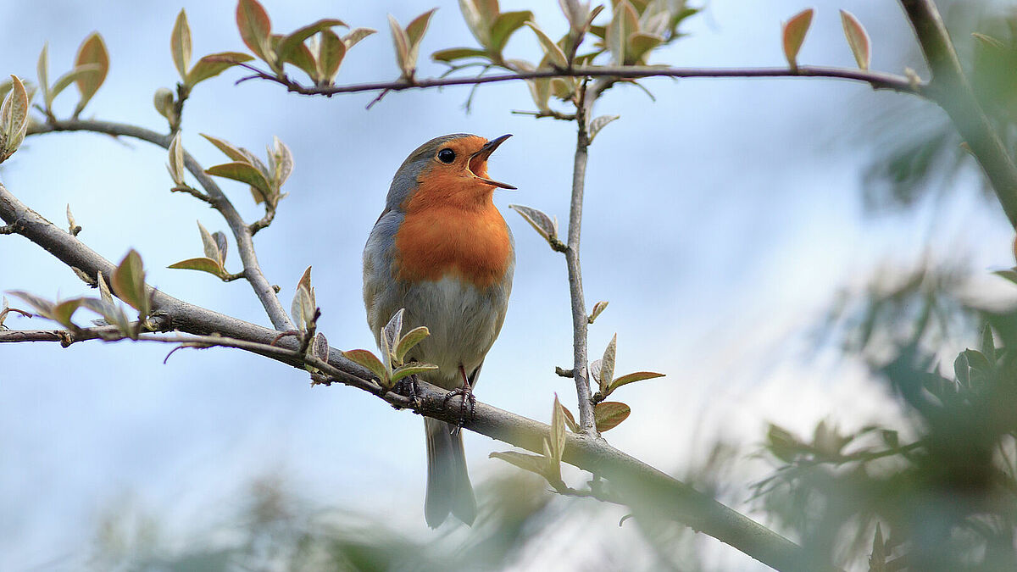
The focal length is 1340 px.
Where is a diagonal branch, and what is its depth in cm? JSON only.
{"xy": [213, 198], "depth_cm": 46.8}
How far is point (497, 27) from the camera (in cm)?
36.3
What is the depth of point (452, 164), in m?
0.651
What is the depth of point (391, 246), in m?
0.600
